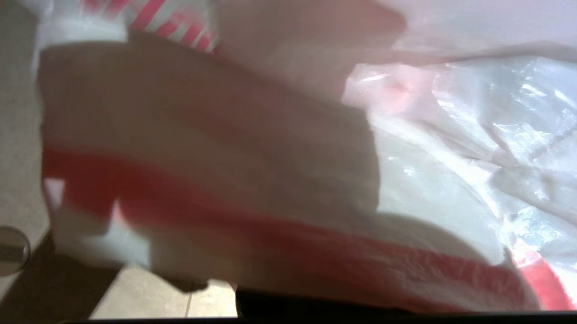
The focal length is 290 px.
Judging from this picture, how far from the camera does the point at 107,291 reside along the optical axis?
1.157ft

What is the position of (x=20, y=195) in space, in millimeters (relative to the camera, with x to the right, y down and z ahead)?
(-319, 37, 349)

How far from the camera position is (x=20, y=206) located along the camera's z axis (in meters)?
0.348

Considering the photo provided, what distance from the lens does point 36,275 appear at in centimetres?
34.7

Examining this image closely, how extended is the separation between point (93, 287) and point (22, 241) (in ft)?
0.320

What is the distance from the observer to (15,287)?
344 millimetres

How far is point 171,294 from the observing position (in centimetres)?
36.2

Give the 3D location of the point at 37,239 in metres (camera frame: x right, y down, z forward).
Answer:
(-0.299, 0.088, 0.349)

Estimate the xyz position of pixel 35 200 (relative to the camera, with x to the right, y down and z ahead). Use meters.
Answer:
(-0.302, 0.042, 0.351)

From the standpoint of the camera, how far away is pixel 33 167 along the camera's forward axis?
35.3 centimetres

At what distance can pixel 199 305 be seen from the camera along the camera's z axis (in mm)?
365

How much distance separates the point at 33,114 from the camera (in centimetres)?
35.3

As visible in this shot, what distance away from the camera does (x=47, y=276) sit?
0.348 metres
